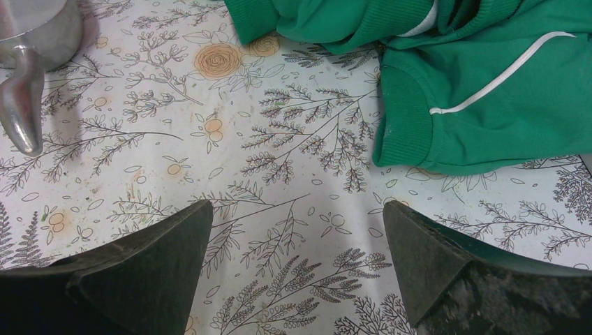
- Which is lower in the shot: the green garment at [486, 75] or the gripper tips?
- the gripper tips
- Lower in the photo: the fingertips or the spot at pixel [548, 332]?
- the spot at pixel [548, 332]
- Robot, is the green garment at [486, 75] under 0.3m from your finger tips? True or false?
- true
